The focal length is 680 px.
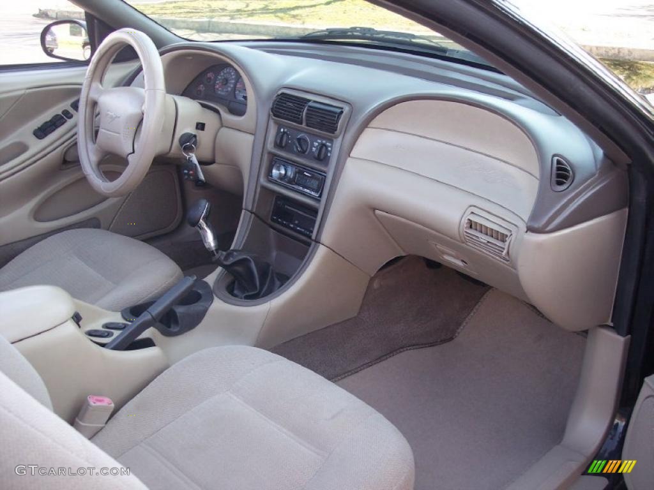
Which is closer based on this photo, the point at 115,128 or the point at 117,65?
the point at 115,128

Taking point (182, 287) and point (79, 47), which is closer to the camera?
point (182, 287)

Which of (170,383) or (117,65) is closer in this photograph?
(170,383)

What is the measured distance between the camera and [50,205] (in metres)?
2.81

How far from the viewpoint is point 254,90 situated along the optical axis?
97.9 inches

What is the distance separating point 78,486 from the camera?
0.66 meters

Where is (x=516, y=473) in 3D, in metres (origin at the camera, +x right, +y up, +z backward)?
(0.56, -0.68, -2.03)

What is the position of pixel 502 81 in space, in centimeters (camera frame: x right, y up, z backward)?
(53, 49, -205)

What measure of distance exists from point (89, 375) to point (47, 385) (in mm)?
110

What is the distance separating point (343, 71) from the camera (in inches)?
92.5

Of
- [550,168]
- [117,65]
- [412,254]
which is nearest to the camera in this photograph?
[550,168]

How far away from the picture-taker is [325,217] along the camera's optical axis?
90.2 inches

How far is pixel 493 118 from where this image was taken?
5.82 feet

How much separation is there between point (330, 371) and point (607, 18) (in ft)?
4.83

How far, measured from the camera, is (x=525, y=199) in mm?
1683

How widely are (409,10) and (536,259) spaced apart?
778 mm

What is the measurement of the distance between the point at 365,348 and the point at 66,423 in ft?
5.82

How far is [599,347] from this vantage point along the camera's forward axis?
184 cm

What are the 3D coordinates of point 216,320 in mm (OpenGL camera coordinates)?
(-368, -253, -2285)

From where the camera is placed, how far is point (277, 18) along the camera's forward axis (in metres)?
2.91

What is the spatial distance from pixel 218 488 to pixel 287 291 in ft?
3.49

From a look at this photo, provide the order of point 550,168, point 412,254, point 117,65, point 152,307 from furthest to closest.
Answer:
1. point 117,65
2. point 412,254
3. point 152,307
4. point 550,168

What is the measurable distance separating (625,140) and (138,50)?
154 cm
